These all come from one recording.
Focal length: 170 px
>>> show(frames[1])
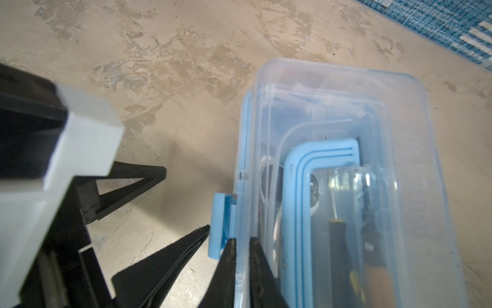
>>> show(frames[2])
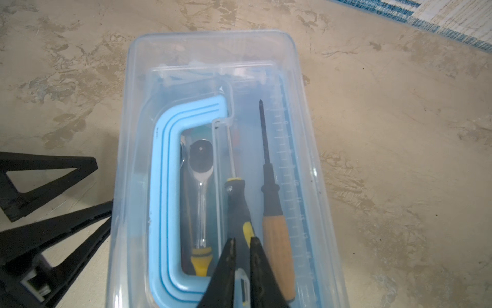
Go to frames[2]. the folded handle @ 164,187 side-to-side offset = Left by 50mm.
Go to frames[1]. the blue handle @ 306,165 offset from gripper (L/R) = Right by 45mm.
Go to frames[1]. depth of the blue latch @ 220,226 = 141mm.
